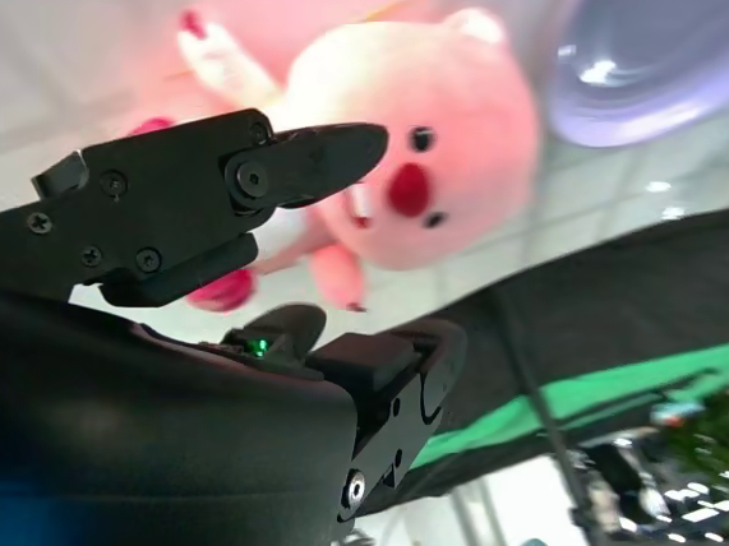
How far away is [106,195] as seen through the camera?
73 millimetres

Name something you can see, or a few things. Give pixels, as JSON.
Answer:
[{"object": "doll", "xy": [398, 154]}]

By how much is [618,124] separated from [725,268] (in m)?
0.62

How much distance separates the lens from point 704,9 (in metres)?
0.28

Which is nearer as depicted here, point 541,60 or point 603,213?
point 541,60

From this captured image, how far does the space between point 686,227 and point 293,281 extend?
0.73m

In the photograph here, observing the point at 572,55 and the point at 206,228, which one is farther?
the point at 572,55

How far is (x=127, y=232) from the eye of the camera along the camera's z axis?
0.249ft

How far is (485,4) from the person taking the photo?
244 millimetres

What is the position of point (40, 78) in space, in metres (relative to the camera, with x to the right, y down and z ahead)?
(-0.135, -0.081, 0.209)

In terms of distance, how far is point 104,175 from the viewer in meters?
0.07

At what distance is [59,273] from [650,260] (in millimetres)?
903

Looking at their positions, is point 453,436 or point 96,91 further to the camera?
point 453,436

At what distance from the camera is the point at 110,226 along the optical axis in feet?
0.24

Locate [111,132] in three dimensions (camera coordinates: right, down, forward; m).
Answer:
(-0.121, -0.068, 0.241)

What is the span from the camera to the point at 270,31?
222 millimetres

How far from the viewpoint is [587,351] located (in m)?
0.79

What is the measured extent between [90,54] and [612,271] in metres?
0.80
